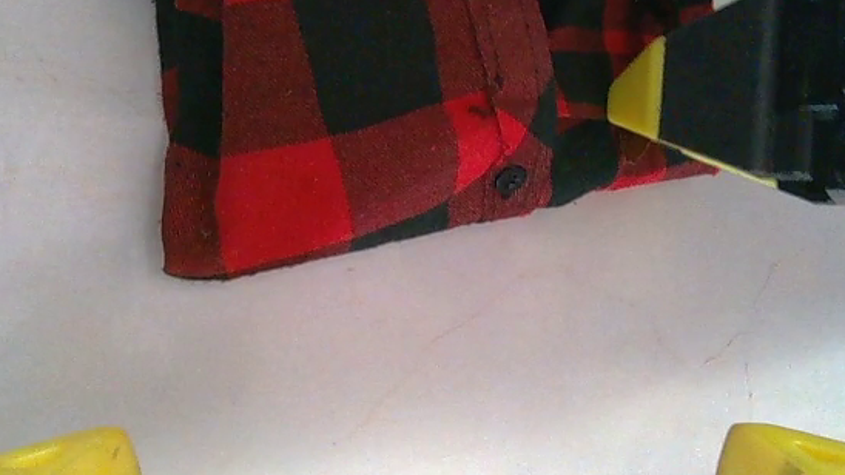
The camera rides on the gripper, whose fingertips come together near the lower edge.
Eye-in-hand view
Vertical offset of the flannel shirt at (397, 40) w.r.t. gripper axis, tool frame. Report lengths in cm. Positive means down. -4.6
Euclidean distance, fingertips → the dark button, in cm? 13.8
From the jaws, how far left or right is the flannel shirt, in cm? Count right as positive. -0.8
